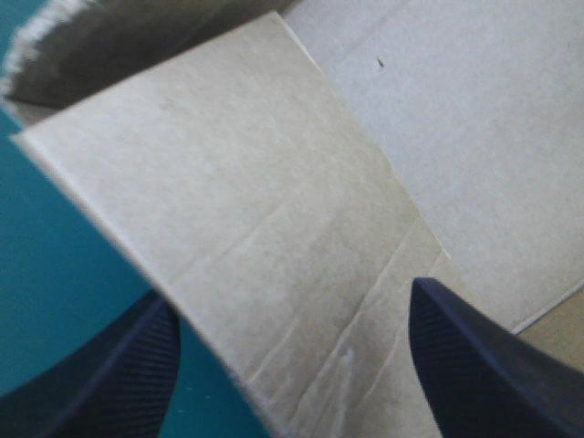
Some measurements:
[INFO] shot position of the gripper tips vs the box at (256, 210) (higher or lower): lower
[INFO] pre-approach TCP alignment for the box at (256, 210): 10 mm left / 23 mm up
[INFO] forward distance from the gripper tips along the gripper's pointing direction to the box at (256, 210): 17 mm
